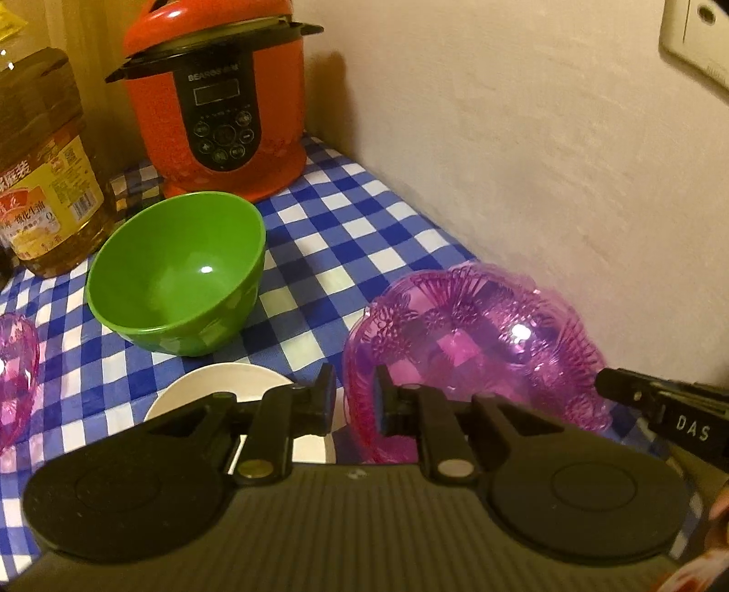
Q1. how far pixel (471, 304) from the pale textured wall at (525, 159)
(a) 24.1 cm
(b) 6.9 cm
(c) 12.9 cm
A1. c

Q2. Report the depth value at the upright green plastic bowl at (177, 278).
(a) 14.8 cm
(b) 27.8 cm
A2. b

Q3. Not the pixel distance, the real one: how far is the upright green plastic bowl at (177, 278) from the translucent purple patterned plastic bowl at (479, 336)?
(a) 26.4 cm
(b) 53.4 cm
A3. a

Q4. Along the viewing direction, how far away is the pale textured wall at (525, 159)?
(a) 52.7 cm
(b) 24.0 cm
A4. b

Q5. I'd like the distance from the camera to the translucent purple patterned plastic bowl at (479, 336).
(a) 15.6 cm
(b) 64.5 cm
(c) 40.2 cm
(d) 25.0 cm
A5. d

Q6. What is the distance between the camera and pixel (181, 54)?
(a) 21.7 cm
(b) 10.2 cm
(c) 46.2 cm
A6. a

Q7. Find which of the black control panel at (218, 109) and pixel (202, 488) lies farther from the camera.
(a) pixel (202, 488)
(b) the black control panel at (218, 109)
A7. b

